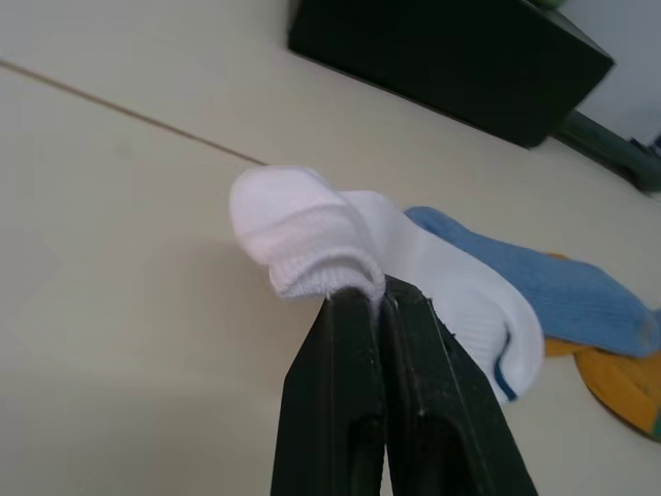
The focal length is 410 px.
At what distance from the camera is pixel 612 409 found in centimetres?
23.7

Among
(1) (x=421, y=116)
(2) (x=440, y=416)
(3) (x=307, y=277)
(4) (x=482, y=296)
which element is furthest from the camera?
(1) (x=421, y=116)

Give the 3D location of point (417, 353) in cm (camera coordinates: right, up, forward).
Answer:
(1.4, -1.7, 6.5)

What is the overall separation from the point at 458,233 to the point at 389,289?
204mm

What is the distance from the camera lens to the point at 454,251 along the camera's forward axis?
215mm

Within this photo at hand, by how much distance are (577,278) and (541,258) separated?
0.095 ft

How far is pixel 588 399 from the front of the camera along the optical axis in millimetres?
237

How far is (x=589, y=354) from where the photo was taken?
10.10 inches

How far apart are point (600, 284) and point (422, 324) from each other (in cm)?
28.0

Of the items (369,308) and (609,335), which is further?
(609,335)

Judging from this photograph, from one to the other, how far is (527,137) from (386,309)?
0.449 m

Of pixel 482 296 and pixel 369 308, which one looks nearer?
pixel 369 308

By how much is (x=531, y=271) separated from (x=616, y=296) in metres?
0.069

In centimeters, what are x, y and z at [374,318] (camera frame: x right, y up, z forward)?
(0.9, -1.4, 7.8)

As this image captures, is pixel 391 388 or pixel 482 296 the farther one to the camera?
pixel 482 296

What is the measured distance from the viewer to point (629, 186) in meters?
0.527

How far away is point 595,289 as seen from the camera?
28.2 centimetres

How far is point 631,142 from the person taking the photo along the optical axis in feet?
1.806

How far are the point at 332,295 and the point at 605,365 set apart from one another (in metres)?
0.251

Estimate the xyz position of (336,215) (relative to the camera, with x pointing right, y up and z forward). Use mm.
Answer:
(2, 7, 95)

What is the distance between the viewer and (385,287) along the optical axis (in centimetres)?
8.0

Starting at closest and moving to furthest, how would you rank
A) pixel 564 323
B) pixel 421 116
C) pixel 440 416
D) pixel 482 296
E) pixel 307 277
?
pixel 440 416 < pixel 307 277 < pixel 482 296 < pixel 564 323 < pixel 421 116

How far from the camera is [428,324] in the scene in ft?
0.235
